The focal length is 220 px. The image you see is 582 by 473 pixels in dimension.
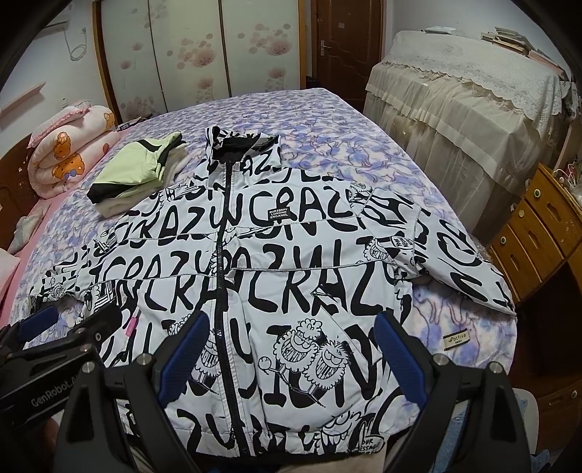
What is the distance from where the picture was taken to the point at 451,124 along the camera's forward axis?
2.457 ft

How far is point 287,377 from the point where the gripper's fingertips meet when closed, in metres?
0.173

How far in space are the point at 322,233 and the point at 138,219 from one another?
444mm

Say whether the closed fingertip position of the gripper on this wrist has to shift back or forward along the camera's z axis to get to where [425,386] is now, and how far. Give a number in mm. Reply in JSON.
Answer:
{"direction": "back", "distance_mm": 71}

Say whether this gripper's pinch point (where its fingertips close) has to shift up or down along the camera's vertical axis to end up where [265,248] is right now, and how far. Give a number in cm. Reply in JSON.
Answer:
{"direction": "up", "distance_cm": 4.0}

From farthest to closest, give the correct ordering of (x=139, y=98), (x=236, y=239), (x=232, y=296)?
(x=139, y=98)
(x=236, y=239)
(x=232, y=296)

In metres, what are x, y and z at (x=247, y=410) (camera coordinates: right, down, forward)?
(-0.058, 0.207, 0.230)

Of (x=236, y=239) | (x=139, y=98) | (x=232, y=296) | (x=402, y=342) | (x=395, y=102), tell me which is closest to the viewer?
(x=402, y=342)

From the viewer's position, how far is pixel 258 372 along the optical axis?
0.823 feet

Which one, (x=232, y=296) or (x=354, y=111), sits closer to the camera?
(x=232, y=296)

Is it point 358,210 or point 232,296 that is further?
point 358,210

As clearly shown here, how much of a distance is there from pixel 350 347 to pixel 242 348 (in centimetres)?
14.2

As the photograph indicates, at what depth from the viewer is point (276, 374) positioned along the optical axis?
0.820 ft

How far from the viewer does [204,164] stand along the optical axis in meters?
0.559

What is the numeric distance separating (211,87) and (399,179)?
2057 millimetres

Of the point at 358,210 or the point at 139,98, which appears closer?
the point at 358,210

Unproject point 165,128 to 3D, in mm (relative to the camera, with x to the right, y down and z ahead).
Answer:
(-727, -701, 991)

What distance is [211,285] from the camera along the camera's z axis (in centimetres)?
35.1

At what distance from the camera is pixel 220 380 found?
24.4 centimetres

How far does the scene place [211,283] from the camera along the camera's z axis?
35.3cm

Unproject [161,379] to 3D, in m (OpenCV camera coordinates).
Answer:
(-0.047, 0.046, 0.060)

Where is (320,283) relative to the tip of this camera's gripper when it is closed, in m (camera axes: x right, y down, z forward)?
(0.042, 0.014, 0.204)

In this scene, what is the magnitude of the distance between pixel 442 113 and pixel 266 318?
1.228 meters

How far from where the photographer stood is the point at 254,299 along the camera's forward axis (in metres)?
0.315

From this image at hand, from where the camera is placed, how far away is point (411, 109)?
3.271 ft

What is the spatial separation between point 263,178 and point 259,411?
1.552 ft

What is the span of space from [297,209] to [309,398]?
0.339 metres
